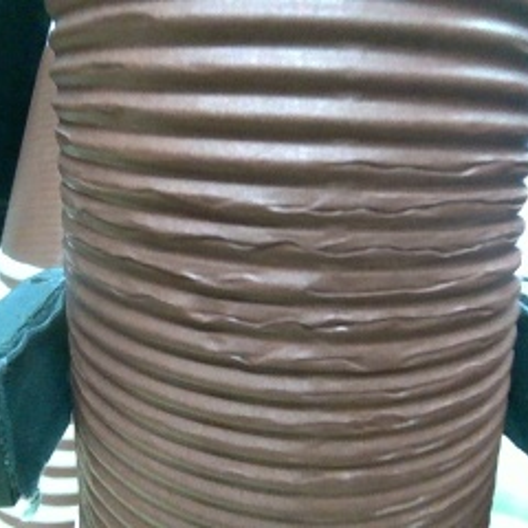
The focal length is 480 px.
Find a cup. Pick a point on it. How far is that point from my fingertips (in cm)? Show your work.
Where the fingertips would meet: at (274, 291), depth: about 11.2 cm
Cup: at (289, 273), depth: about 5.5 cm
Ahead = object depth - fingertip depth = 5.5 - 11.2 = -5.7 cm
Right of the fingertips: about -0.3 cm
Down from the fingertips: about -0.5 cm
Total distance = sqrt(ahead^2 + right^2 + down^2) = sqrt((-5.7)^2 + (-0.3)^2 + (-0.5)^2) = 5.7 cm
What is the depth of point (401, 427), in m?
0.061
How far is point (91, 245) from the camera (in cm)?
6.3
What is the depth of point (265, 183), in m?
0.053
